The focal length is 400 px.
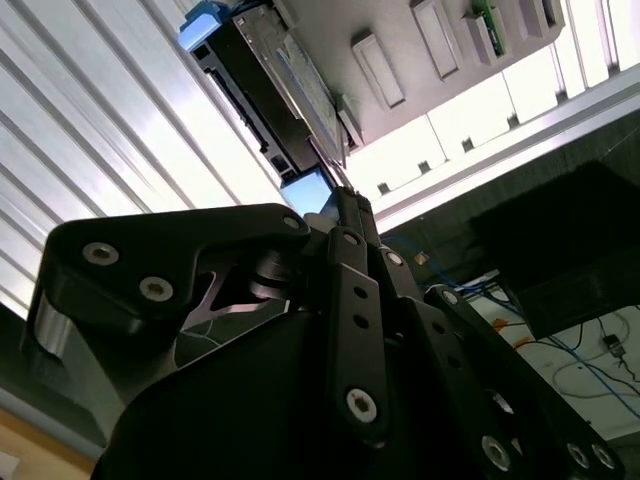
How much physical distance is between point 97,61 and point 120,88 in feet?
0.08

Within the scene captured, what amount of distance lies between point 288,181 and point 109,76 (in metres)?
0.21

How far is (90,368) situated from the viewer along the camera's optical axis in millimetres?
70

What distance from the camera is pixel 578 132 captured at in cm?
32.7

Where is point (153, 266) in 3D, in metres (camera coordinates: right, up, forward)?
(-0.033, -0.006, 0.079)

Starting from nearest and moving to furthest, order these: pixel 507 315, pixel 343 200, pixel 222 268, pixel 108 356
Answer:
pixel 108 356
pixel 222 268
pixel 343 200
pixel 507 315

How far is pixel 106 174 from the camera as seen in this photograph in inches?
13.72

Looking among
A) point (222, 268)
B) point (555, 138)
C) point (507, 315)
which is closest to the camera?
point (222, 268)

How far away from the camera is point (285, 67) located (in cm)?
18.8

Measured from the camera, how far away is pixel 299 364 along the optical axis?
3.01 inches

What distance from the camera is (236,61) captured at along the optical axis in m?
0.16

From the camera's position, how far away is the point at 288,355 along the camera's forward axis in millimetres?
77

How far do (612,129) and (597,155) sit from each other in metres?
0.08

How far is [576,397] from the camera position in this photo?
63.77 inches

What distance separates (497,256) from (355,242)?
1.14 metres

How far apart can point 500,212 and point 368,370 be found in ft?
4.32

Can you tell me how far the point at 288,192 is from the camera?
184 mm

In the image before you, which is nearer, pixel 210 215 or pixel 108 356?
pixel 108 356

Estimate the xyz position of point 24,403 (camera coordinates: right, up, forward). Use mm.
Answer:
(-433, -244, 576)

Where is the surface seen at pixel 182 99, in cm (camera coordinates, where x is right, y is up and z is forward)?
(-10.9, 11.0, 31.4)

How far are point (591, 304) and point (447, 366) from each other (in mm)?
1169

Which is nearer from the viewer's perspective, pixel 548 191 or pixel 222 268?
pixel 222 268

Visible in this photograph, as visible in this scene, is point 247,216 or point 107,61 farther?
point 107,61
